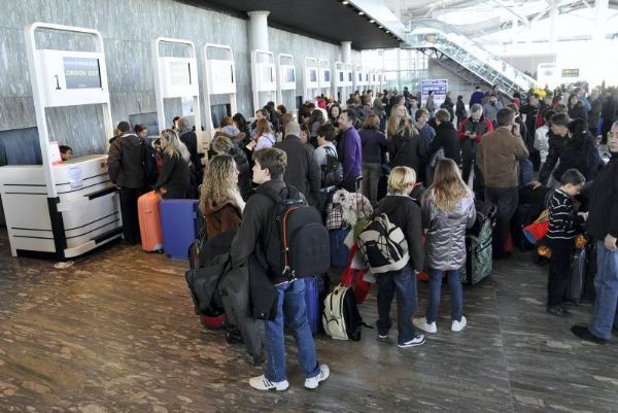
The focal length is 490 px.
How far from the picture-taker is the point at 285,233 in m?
2.75

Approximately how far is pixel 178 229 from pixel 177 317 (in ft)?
5.29

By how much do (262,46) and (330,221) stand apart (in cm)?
882

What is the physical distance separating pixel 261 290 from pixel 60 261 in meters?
3.80

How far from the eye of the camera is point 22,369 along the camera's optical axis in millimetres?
3438

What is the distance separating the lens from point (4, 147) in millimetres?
6309

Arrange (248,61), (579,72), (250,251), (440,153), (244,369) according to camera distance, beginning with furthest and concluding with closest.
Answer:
(579,72) → (248,61) → (440,153) → (244,369) → (250,251)

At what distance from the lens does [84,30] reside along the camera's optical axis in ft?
18.4

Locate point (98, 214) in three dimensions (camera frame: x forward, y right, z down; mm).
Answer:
(5973, -2557, 100)

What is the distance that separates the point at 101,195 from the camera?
6066 mm

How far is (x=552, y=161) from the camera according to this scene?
5.40m

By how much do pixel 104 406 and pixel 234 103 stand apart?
6.49 m

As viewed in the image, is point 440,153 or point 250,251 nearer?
point 250,251

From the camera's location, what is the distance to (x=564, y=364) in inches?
132

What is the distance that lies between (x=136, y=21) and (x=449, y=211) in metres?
7.28

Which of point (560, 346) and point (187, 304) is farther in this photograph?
point (187, 304)

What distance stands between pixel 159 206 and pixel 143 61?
13.9 ft

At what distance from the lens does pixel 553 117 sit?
5336 mm

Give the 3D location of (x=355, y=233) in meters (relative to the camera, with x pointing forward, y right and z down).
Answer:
(3.64, 0.35, 0.20)

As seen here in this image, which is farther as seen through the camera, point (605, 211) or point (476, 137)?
point (476, 137)

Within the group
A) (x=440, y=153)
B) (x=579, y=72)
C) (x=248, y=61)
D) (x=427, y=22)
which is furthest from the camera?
(x=427, y=22)

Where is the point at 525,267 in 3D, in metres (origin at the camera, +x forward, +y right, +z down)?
(5.13, 2.26, 0.63)

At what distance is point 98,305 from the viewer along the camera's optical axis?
4461 mm
